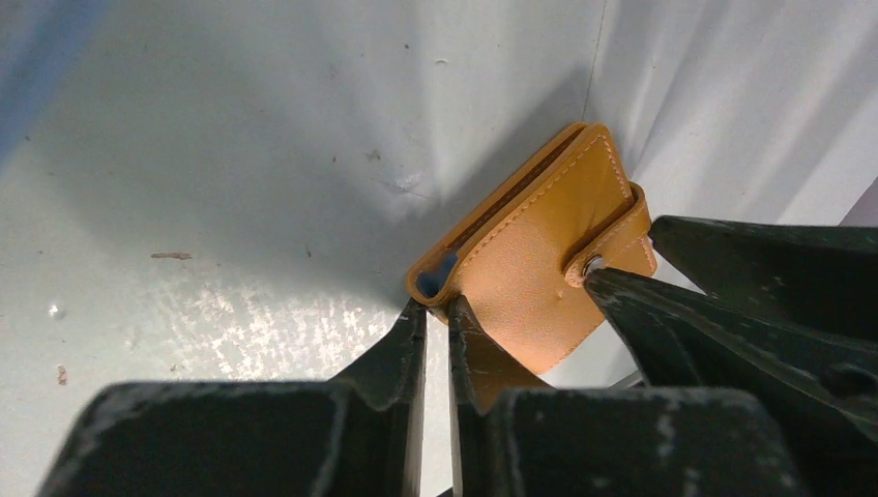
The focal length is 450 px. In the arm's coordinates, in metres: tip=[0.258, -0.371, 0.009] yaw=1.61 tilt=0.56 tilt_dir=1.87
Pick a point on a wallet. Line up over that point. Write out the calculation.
Wallet: at (559, 225)
Where the gripper would land: (430, 297)
Gap right in the picture ≈ 0.042 m
Gap up in the picture ≈ 0.023 m
Picture right, in the arm's axes = (cos(yaw), sin(yaw)) = (cos(1.61), sin(1.61)) = (-0.039, 0.999)
Picture up, in the arm's axes = (-sin(yaw), cos(yaw)) = (-0.999, -0.039)
Move = gap right × picture right + gap up × picture up = 0.042 × (-0.039, 0.999) + 0.023 × (-0.999, -0.039) = (-0.025, 0.041) m
New position = tip + move = (0.258, -0.371) + (-0.025, 0.041) = (0.233, -0.330) m
Length of the move = √((-0.025)² + 0.041²) = 0.048 m
Lined up to begin with (within 0.02 m)? 0.048 ≥ 0.02, so no
